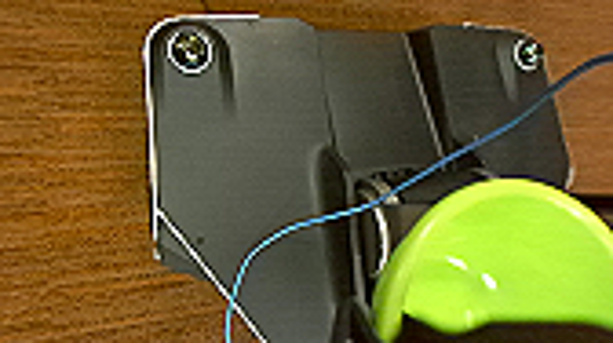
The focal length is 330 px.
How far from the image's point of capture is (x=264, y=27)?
17.91 inches

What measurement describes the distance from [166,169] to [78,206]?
0.35 meters

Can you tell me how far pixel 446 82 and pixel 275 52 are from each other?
27.5 cm

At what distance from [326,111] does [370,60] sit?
15.2cm

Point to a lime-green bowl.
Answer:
[494,264]

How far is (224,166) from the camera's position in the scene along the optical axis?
16.03 inches

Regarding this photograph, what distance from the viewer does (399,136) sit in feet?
1.70

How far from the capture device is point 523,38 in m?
0.57

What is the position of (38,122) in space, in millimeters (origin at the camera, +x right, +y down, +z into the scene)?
(-496, -92, 611)

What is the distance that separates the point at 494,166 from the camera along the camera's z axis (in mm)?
524

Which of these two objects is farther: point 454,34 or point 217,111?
point 454,34

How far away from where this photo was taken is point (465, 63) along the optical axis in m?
0.54

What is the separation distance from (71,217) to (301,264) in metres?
0.47

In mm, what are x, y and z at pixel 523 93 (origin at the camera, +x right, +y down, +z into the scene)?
(369, -134, 562)

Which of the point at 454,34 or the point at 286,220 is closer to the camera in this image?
the point at 286,220

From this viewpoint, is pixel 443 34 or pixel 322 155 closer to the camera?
pixel 322 155

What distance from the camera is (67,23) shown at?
0.59 m

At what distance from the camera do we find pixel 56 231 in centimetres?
59.0
